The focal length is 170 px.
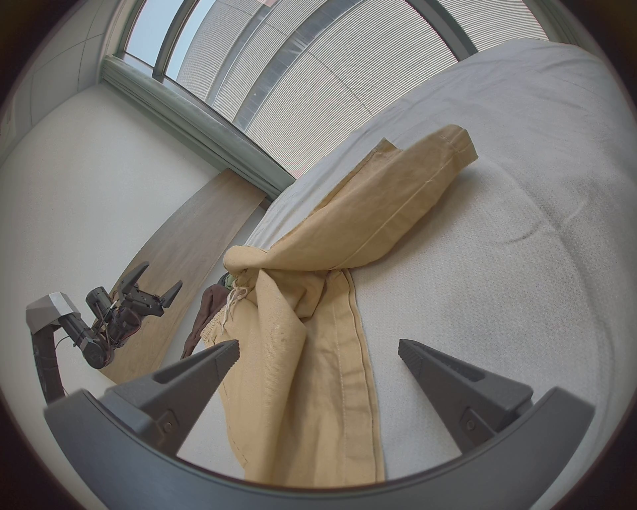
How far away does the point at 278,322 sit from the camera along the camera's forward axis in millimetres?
130

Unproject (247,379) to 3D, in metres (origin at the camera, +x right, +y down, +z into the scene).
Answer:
(-0.092, 0.161, 0.184)

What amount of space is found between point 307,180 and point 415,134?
594mm

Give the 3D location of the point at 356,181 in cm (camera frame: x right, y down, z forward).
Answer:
(6.6, -12.6, 27.7)

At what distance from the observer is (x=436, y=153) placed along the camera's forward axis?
0.331ft

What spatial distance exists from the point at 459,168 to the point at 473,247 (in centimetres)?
6.1

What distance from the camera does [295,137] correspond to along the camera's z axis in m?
1.021

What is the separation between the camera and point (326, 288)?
0.578ft

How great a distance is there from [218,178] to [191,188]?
0.206 m

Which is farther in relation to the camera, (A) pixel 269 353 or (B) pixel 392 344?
(A) pixel 269 353

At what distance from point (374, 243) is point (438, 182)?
0.068 meters

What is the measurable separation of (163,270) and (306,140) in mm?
1157

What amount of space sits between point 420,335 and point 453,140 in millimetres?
139

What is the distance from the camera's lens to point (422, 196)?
0.109m

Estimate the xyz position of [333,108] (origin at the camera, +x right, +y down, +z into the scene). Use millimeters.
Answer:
(91, -879, 831)

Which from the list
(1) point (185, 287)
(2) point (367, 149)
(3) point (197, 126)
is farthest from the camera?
(3) point (197, 126)

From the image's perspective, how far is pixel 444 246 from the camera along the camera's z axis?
0.102m

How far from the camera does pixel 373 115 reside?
80.8cm

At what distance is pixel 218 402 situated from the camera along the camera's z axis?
8.00 inches

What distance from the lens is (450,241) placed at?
100 millimetres

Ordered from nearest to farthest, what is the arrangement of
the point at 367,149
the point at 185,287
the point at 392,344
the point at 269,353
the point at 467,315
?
1. the point at 467,315
2. the point at 392,344
3. the point at 269,353
4. the point at 367,149
5. the point at 185,287

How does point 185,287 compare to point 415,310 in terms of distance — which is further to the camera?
point 185,287
